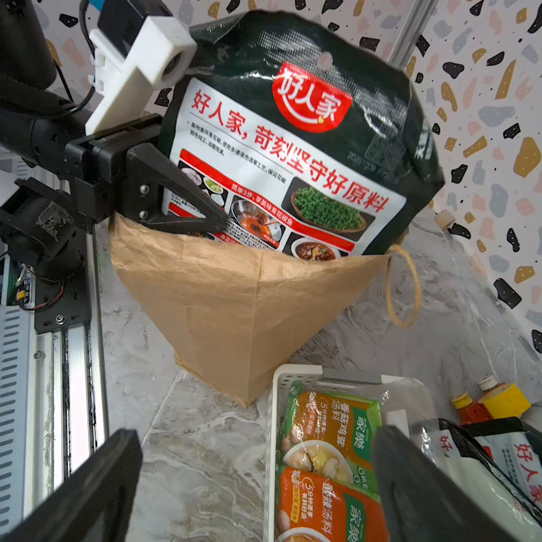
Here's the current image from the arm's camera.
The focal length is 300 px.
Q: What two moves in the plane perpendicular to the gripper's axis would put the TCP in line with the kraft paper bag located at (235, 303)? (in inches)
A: 0.7in to the left, then 1.4in down
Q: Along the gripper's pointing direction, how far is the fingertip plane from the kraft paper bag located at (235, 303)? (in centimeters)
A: Around 13.1cm
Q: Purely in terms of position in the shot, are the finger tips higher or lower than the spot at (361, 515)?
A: Higher
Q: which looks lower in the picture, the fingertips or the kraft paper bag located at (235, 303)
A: The fingertips
